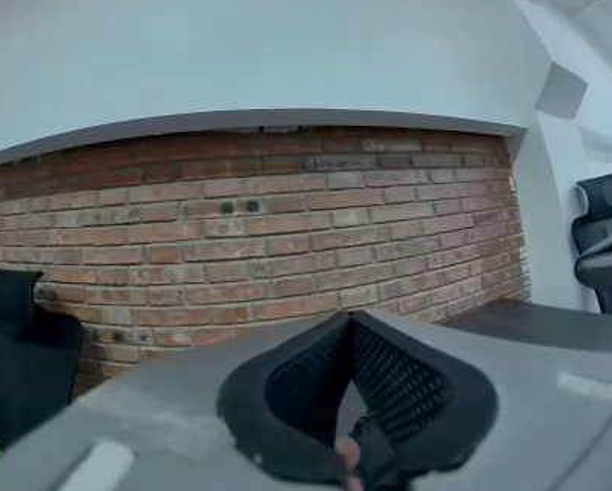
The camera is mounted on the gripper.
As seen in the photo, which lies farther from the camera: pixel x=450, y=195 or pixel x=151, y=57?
Pixel x=450, y=195
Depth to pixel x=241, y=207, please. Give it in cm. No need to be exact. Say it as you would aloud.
Sixty-four centimetres
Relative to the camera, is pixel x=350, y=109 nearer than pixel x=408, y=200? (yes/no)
Yes
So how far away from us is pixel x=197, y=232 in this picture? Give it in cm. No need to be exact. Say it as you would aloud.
Sixty-three centimetres
